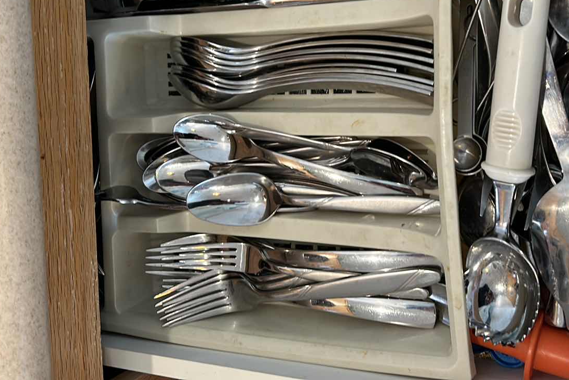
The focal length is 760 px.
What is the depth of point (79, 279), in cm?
43.5
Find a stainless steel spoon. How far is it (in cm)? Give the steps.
Pixel: (272, 195)
Endpoints: (186, 197), (437, 205)
Apparent span = √((437 - 186)² + (205 - 197)²) = 251 px
Physical span ≈ 16.5 cm
Depth = focal length · physical span / apparent span = 760 · 16.5 / 251 = 50.0 cm
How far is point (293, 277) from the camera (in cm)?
50.7
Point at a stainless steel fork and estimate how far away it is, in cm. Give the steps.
Pixel: (285, 256)
Endpoints: (149, 256), (441, 262)
Apparent span = √((441 - 149)² + (262 - 256)²) = 292 px
Physical span ≈ 19.3 cm
Depth = focal length · physical span / apparent span = 760 · 19.3 / 292 = 50.2 cm
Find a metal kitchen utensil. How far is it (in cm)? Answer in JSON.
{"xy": [508, 170], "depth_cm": 42.0}
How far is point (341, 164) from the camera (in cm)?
51.5
